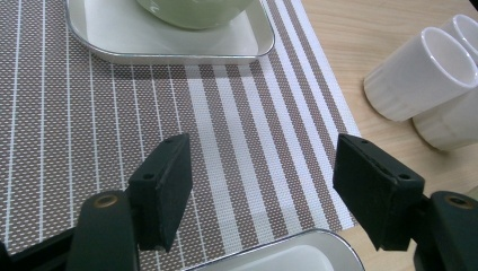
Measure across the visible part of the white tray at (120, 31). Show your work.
True size: about 14.9 cm
Edge pixels: (72, 32), (272, 32)
Apparent size = 272 - 72 = 200 px
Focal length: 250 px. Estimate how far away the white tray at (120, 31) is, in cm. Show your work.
Distance from the camera = focal length * true size / apparent size = 250 * 14.9 / 200 = 18.6 cm
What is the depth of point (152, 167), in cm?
7.2
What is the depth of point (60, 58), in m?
0.157
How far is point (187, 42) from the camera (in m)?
0.196
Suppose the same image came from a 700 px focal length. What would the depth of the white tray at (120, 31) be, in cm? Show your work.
Distance from the camera = focal length * true size / apparent size = 700 * 14.9 / 200 = 52.1 cm
